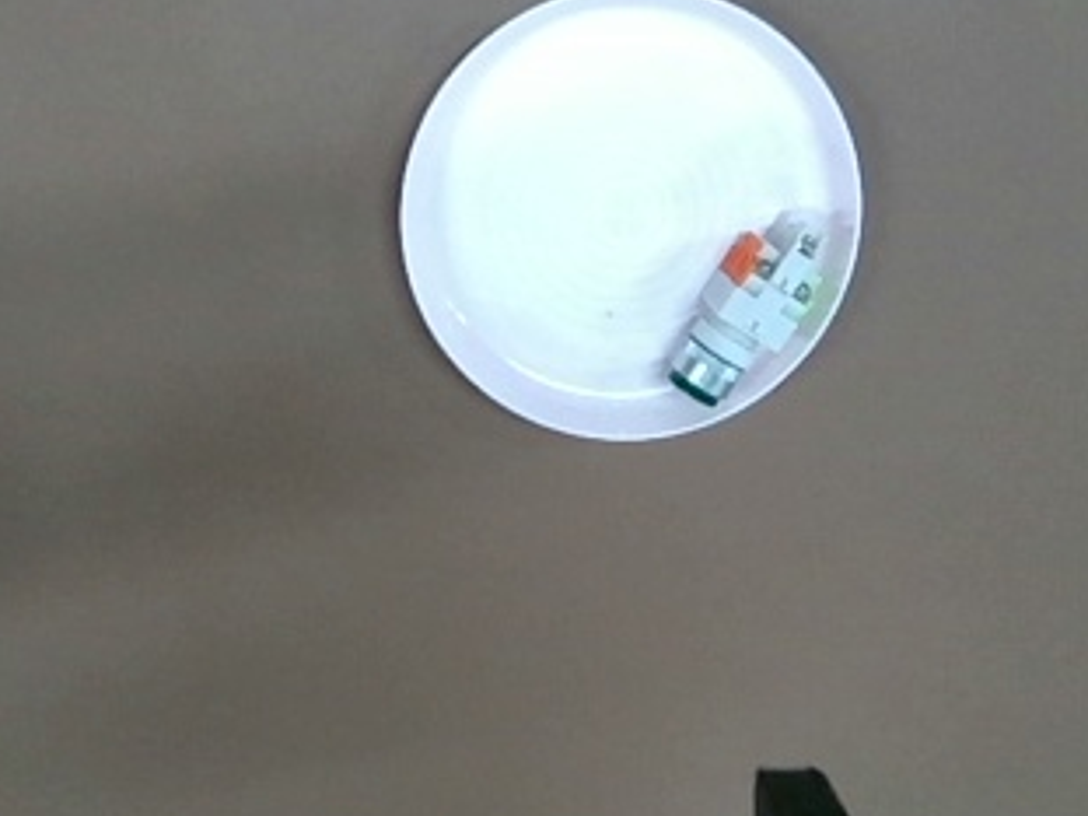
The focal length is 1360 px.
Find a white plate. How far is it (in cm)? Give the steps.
Position in the image: (627, 127)
Edge pixels: (521, 416), (736, 7)
Size in the image = √((736 − 521)² + (416 − 7)²) = 462 px
Physical size ≈ 18.7 cm
Distance = focal length × physical size / size in the image = 1360 × 18.7 / 462 = 55.0 cm
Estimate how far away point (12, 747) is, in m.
0.615
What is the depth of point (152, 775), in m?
0.618
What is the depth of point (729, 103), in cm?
54.7
